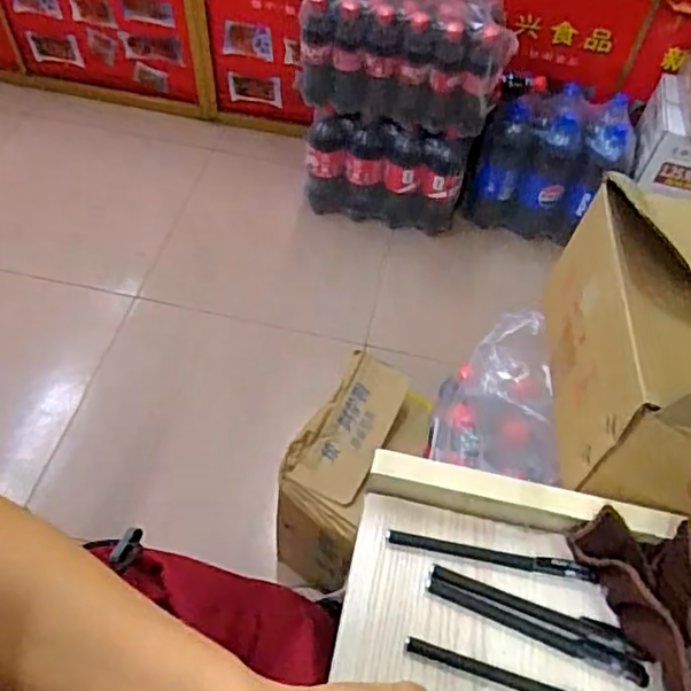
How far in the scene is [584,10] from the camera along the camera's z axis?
1.21m

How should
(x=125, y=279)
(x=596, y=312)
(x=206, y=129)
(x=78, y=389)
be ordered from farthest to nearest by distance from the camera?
(x=206, y=129), (x=125, y=279), (x=78, y=389), (x=596, y=312)

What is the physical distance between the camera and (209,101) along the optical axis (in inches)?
61.77

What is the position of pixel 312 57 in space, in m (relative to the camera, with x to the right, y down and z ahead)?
(-0.058, -0.517, 1.154)

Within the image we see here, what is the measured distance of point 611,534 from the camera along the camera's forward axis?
424 millimetres

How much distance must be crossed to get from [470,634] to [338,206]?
115.0 cm

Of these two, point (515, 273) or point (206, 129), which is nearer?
point (515, 273)

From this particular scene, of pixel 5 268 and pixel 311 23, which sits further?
pixel 5 268

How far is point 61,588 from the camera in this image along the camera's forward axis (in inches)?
12.56

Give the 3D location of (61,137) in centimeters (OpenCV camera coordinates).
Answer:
(-65.9, -48.6, 153.2)

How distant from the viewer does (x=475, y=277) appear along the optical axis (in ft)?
4.49

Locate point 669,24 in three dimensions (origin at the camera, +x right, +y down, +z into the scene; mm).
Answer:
(620, -613, 1194)

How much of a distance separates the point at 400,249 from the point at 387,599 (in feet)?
3.54

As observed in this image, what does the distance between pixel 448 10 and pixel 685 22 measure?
0.47 m

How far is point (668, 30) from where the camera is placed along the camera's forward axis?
1205 millimetres

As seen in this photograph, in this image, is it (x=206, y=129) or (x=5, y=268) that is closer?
(x=5, y=268)

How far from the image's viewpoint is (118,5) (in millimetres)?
1393

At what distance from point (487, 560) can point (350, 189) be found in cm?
108.9

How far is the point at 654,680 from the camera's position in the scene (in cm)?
40.5

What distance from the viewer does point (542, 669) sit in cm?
40.8

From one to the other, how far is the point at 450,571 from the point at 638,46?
1.21 meters

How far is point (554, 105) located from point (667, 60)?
0.806ft

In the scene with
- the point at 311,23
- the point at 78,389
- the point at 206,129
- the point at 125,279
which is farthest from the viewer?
the point at 206,129
